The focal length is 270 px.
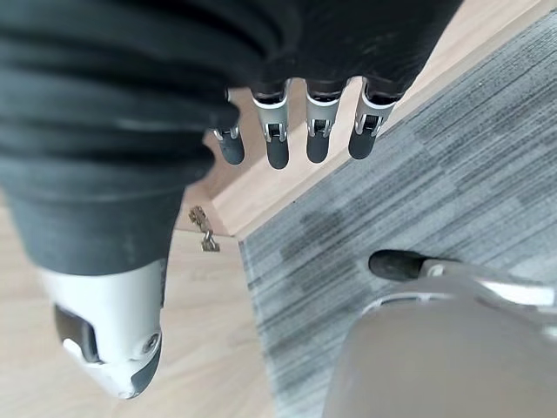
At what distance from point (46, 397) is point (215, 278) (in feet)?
0.991

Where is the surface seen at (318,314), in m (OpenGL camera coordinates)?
(0.124, -0.214, -0.629)

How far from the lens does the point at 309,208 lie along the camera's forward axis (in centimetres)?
65.4

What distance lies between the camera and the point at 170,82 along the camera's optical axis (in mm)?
42

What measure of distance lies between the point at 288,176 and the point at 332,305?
0.307 m

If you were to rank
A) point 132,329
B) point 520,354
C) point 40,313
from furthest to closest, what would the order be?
point 40,313, point 520,354, point 132,329

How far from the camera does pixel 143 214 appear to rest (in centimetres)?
5.0

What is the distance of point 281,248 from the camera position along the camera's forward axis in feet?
2.211

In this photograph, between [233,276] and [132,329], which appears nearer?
[132,329]

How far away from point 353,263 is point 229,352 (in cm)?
31.8

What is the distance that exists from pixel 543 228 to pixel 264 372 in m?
0.594

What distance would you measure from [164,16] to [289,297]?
2.173ft

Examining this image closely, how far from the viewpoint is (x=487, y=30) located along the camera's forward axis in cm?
49.2

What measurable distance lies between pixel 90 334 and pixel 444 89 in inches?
26.88

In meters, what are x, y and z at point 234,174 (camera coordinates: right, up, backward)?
(-0.074, 0.115, -0.669)

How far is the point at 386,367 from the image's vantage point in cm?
19.6

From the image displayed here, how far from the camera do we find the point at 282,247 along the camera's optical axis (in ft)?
2.209

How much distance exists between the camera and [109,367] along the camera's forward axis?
7.5 cm

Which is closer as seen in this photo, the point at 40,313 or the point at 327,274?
the point at 40,313

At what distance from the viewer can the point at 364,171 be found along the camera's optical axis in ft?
2.015

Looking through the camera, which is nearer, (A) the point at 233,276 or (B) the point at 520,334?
(B) the point at 520,334

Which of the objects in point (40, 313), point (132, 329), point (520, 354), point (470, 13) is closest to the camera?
point (132, 329)

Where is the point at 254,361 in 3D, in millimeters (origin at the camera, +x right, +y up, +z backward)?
(-21, -285, -559)
